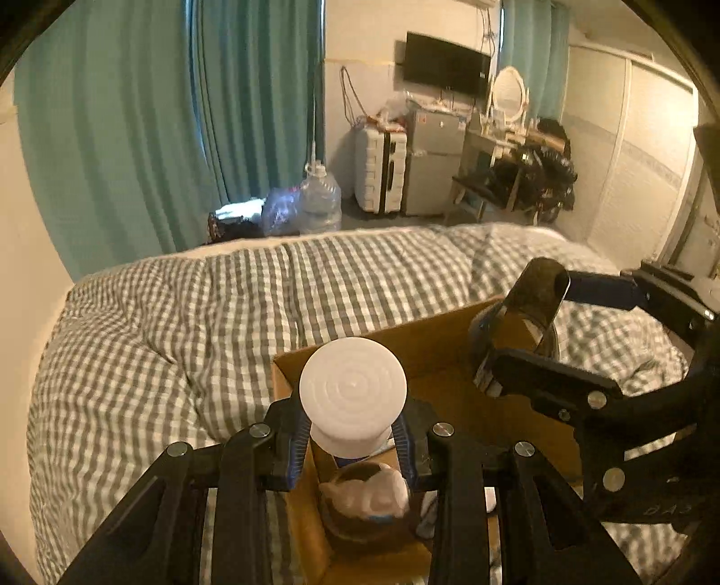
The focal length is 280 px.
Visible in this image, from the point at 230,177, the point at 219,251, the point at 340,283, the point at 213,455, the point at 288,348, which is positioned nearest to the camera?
the point at 213,455

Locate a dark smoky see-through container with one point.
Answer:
(538, 302)

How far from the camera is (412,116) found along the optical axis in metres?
1.436

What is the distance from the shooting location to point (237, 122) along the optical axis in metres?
1.586

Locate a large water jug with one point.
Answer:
[320,198]

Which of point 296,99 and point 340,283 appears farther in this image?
point 296,99

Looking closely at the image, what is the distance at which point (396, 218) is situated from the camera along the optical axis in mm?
1835

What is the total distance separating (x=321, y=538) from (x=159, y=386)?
0.236 m

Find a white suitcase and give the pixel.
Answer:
(380,171)

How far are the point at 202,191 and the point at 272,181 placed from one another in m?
0.610

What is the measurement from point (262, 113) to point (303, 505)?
7.315 ft

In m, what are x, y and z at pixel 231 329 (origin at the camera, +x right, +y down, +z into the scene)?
(-0.149, 0.030, 0.326)

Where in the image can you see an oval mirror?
(509, 95)

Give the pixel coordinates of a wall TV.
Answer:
(446,63)

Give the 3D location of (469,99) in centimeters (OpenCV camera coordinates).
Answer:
(94.0, -162.1, 157.5)

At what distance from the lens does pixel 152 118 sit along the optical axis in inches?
34.67

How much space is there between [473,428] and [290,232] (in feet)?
5.394

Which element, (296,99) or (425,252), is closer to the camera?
(425,252)

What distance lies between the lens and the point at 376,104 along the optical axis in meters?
1.595

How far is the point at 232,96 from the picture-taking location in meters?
1.411

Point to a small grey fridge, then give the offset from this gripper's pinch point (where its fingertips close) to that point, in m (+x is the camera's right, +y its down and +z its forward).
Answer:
[434, 158], offset (0.567, -1.012, 1.461)

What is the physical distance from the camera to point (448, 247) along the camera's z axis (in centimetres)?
42.7

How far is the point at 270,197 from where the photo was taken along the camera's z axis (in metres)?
1.753
